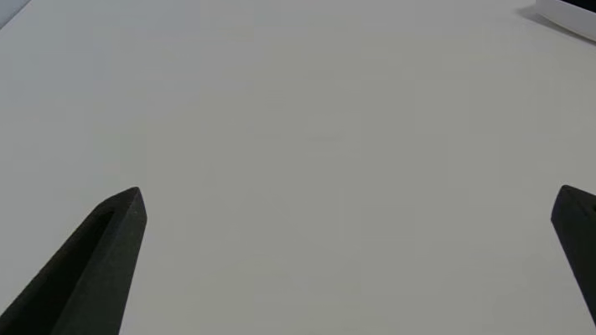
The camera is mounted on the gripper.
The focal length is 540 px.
If I'm looking through this camera, how far away is the spot at pixel [592, 162]? Measure in m.
Answer: 0.311 meters.
Does the spot at pixel [269, 288] appear deeper in the image than the spot at pixel [264, 139]? True or false?
Answer: False.
Has the spot at pixel [521, 177] got more than 0.1 meters of space between it and the camera? True or false?
Answer: True.
Checking: how far is the spot at pixel [83, 275] from my camera right now? Measure in m.
Answer: 0.094 meters.
